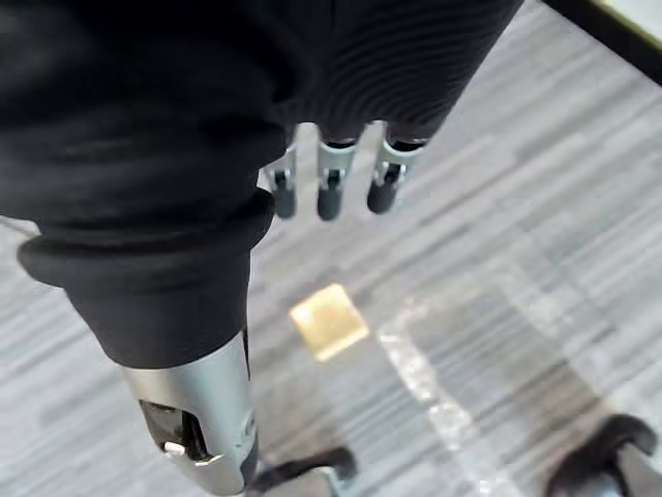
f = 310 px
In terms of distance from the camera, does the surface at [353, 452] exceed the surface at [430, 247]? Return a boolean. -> false
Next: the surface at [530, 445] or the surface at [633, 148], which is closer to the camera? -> the surface at [530, 445]
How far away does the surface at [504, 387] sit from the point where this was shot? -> 21.0 in
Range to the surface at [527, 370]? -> 21.1 in
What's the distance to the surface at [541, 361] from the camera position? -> 21.2 in
